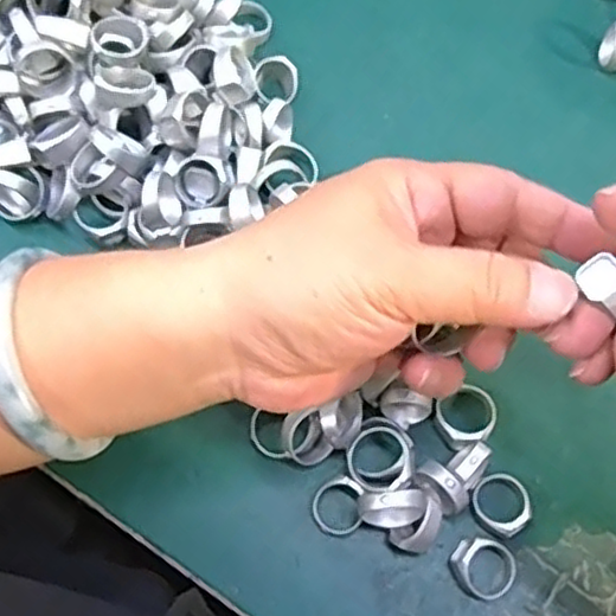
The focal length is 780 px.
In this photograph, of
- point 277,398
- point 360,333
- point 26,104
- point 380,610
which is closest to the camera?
point 360,333

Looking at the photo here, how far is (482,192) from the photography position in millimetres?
239

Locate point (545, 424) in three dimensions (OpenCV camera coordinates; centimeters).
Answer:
(9.8, 4.8, 31.6)

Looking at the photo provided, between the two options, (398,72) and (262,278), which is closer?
(262,278)

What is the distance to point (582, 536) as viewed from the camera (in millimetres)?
302

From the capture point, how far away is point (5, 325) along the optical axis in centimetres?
23.1

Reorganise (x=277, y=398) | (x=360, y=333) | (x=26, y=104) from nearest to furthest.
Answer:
1. (x=360, y=333)
2. (x=277, y=398)
3. (x=26, y=104)

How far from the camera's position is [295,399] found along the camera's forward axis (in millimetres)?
244

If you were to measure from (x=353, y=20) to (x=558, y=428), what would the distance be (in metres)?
0.224

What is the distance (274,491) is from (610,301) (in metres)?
0.155

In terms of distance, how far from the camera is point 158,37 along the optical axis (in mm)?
352

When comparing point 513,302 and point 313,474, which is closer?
point 513,302

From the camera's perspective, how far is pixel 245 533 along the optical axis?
1.006ft

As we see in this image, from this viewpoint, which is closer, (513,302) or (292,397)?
(513,302)

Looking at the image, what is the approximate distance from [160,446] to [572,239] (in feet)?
0.587

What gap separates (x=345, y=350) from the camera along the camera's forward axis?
8.71 inches

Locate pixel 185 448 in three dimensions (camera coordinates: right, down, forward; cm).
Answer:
(-4.9, 5.7, 31.8)

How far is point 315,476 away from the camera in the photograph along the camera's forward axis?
310mm

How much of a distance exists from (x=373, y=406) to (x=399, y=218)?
10.5cm

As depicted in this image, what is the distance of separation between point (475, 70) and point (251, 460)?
21.8 cm

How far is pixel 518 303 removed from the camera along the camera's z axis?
21.7 cm

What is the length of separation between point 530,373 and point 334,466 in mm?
90

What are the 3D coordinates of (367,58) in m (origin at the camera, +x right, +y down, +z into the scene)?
(0.030, -0.122, 0.387)
